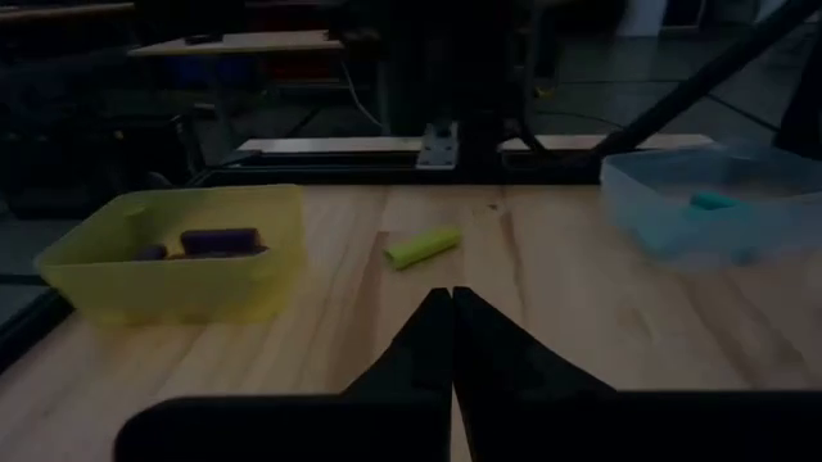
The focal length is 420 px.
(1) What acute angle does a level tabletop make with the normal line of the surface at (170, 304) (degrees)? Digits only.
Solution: 5
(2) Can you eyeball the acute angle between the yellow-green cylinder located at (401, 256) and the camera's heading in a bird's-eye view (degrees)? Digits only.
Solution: 60
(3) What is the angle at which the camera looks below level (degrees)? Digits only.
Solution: 33
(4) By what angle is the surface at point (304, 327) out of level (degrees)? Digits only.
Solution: 0
